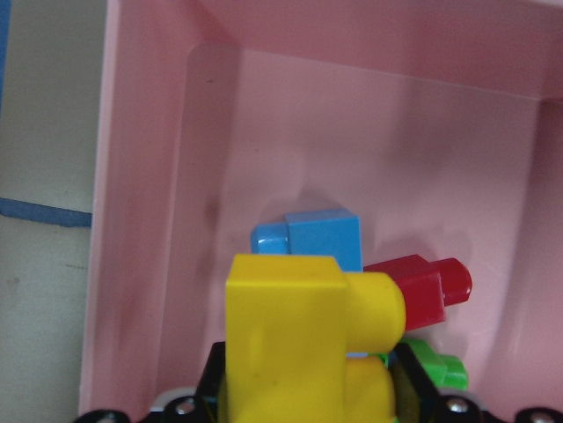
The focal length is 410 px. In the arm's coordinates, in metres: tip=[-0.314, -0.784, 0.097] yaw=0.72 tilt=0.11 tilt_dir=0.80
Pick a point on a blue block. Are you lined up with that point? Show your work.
Blue block: pixel (323, 233)
Where the gripper would land: (315, 359)
Gap right in the picture: about 0.016 m
Gap up in the picture: about 0.041 m
Picture right, in the arm's axes = (cos(yaw), sin(yaw)) = (cos(0.72), sin(0.72)) = (0.752, 0.659)
Picture up, in the arm's axes = (-sin(yaw), cos(yaw)) = (-0.659, 0.752)
Move = gap right * picture right + gap up * picture up = 0.016 * (0.752, 0.659) + 0.041 * (-0.659, 0.752) = (-0.015, 0.041) m
Target = tip + move = (-0.314, -0.784) + (-0.015, 0.041) = (-0.329, -0.743) m
Distance to move = sqrt((-0.015)^2 + 0.041^2) = 0.044 m
Lined up (within 0.02 m)? 0.044 >= 0.02, so no
